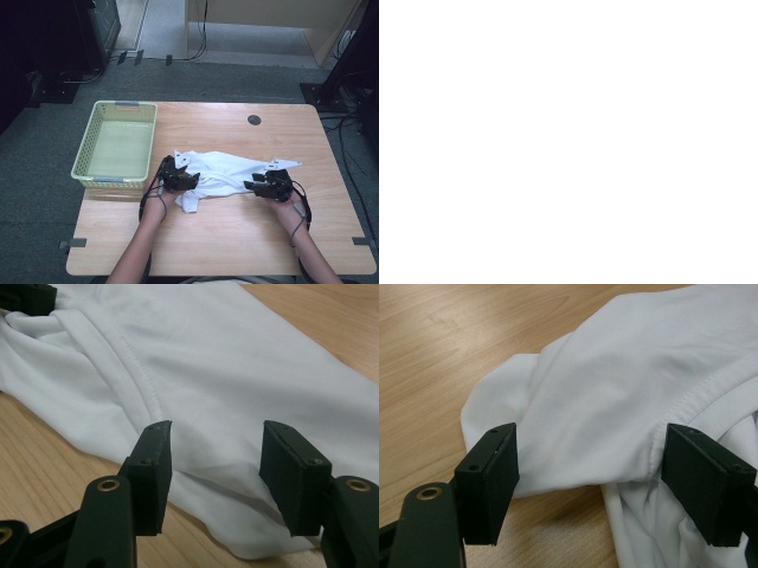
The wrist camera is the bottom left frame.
Measured from the camera, the farther of the spot at pixel (211, 361) and the spot at pixel (184, 308) is the spot at pixel (184, 308).
Measured from the camera, the farther of the spot at pixel (187, 525) and the spot at pixel (16, 473) is the spot at pixel (16, 473).
Measured from the camera, the farther of the spot at pixel (58, 361) and the spot at pixel (304, 383) is the spot at pixel (58, 361).
